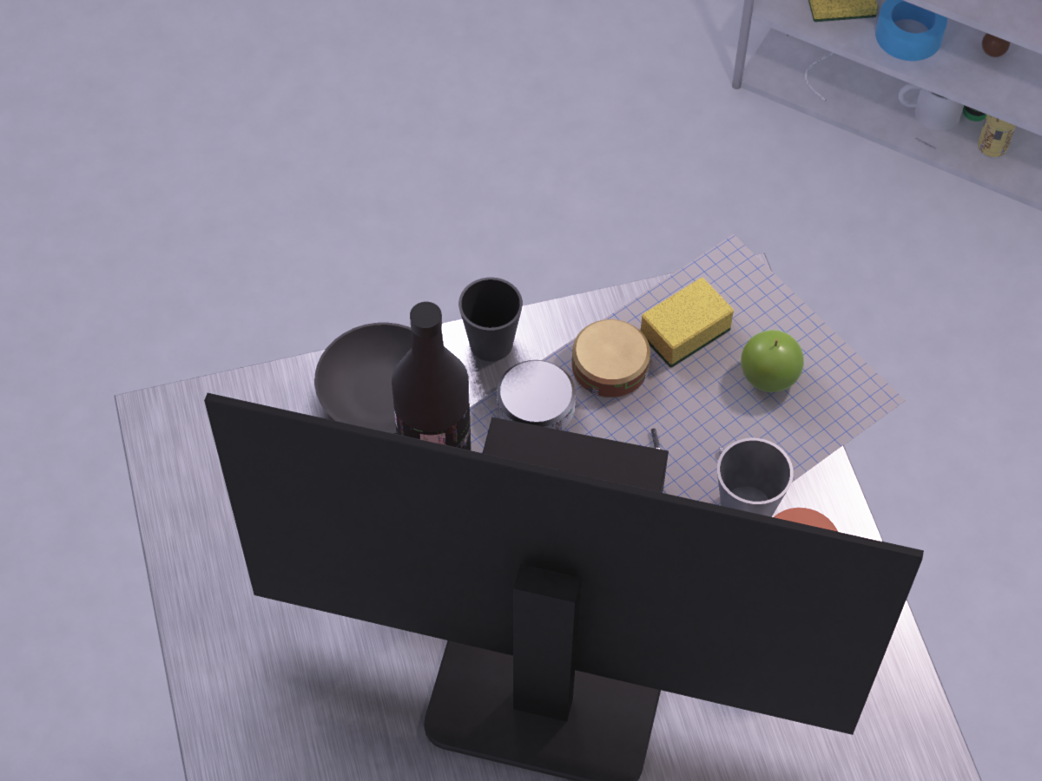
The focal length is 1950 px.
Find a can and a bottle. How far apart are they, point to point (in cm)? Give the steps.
Can: at (610, 357), depth ~ 211.2 cm
Bottle: at (431, 385), depth ~ 187.9 cm
Difference in the image plane ~ 18.6 cm
Depth difference = 211.2 - 187.9 = 23.3 cm
Straight-line distance = sqrt(difference in the image plane**2 + depth difference**2) = sqrt(18.6**2 + 23.3**2) = 29.8 cm
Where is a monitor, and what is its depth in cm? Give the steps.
Position in the image: (557, 588)
Edges: (243, 554), (869, 692)
Size in the image = sqrt((869 - 243)**2 + (692 - 554)**2) = 641 px
Actual size ~ 59.3 cm
Distance from the camera = focal length * actual size / size in the image = 1950 * 59.3 / 641 = 180.4 cm
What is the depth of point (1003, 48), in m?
3.290
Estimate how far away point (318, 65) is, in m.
3.561
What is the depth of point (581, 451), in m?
2.000
